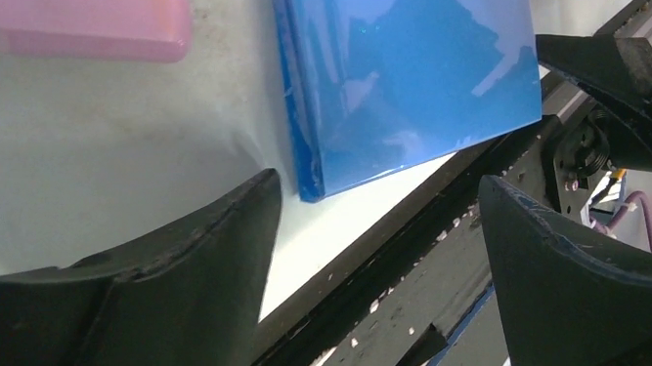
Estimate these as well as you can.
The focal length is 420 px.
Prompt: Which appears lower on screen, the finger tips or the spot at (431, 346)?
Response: The spot at (431, 346)

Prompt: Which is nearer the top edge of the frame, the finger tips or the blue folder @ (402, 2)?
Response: The blue folder @ (402, 2)

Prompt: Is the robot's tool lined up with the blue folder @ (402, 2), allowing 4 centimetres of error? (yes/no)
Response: Yes

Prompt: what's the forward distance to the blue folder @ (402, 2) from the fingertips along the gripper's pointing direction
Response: Approx. 7.4 centimetres

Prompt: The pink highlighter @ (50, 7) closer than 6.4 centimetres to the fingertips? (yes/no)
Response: No

